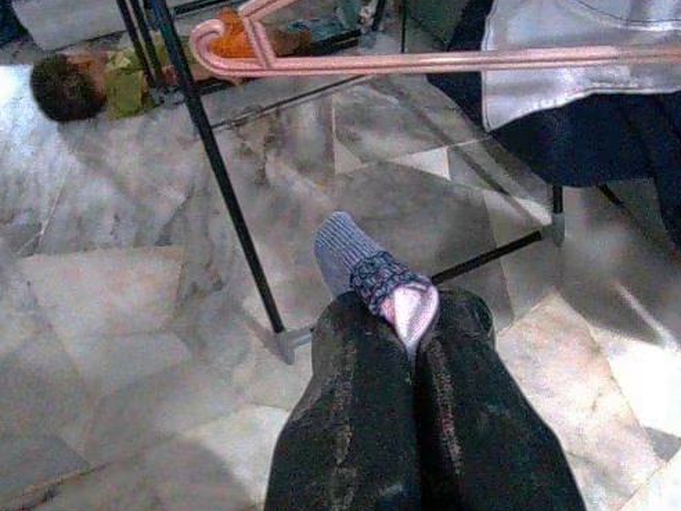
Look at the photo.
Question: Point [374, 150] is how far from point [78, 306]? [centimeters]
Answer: 58.9 cm

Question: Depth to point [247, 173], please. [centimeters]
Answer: 106.0 cm

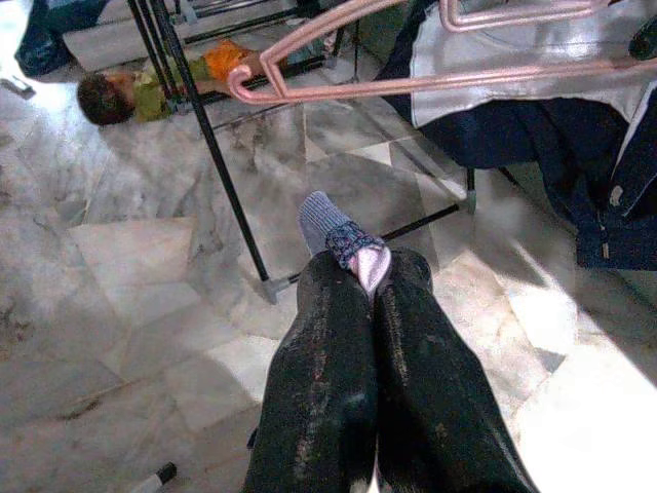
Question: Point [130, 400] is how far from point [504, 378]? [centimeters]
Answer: 65.6 cm

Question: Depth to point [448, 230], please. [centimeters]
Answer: 90.8 cm

